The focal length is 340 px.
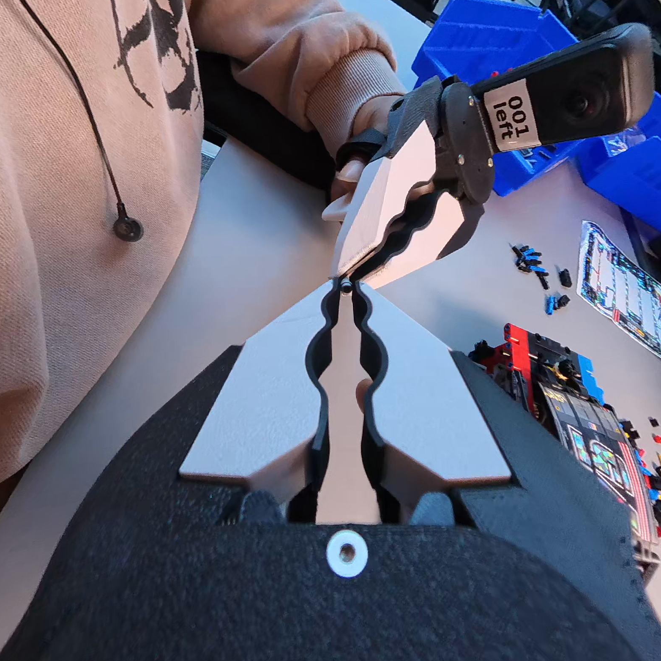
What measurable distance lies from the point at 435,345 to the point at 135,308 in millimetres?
173

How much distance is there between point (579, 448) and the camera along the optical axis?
7.86 inches

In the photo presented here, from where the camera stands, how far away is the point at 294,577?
49mm

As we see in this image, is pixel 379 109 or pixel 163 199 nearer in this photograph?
pixel 163 199

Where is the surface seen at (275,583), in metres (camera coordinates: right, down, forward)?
(-0.007, 0.034, 0.049)

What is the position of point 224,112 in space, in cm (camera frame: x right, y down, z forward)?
(-8.6, -18.0, 27.8)

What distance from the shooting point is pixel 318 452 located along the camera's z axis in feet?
0.238

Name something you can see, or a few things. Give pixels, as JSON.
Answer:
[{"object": "tiny grey pin", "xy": [345, 288]}]

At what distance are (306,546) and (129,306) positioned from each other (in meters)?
0.182

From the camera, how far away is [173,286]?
22.2 centimetres

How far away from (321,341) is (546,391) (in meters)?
0.194

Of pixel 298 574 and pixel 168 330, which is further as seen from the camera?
pixel 168 330

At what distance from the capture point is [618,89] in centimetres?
14.8

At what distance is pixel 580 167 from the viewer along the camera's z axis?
0.543 meters

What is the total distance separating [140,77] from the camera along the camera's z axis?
0.551 ft

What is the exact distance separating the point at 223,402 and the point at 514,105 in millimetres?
229

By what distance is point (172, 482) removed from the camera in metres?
0.066

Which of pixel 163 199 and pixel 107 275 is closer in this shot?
pixel 107 275
